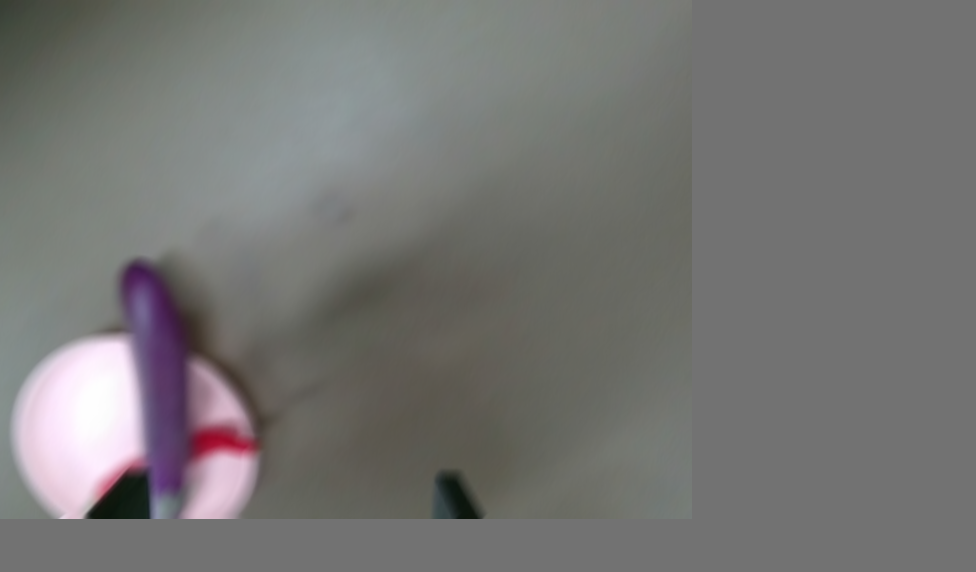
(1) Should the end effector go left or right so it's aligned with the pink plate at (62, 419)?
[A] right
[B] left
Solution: B
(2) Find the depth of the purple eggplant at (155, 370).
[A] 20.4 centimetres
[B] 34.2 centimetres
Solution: B
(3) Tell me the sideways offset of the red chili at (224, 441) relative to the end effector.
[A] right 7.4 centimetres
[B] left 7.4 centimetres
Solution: B
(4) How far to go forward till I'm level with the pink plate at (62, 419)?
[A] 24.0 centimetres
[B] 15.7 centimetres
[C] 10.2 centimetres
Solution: A
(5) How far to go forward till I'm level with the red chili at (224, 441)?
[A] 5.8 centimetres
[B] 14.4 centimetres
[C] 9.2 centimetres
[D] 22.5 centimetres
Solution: D
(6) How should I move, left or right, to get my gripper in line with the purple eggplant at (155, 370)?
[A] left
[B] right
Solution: A
